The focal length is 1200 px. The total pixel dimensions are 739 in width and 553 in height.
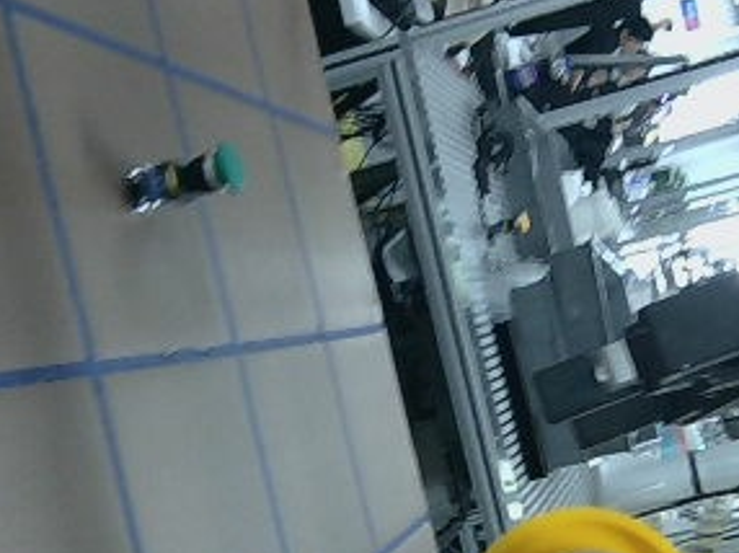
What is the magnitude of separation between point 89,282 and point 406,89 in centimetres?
136.1

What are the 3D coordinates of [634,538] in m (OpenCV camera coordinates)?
(0.042, 0.042, 0.185)

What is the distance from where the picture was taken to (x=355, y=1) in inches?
81.65

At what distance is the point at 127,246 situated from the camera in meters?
0.896

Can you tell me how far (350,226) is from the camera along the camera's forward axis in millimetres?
1467

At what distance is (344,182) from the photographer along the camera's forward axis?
149.2cm

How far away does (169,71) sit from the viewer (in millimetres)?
1060

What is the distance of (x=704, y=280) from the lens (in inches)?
16.87

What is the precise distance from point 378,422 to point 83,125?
59.5 centimetres

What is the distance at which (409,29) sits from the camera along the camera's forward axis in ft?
7.051

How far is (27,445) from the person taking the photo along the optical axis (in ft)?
2.323

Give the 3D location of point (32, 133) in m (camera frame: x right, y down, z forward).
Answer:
(-0.215, -0.091, 0.812)

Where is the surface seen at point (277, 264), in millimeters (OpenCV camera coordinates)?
(-88, -10, 1191)

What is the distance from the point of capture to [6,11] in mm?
827
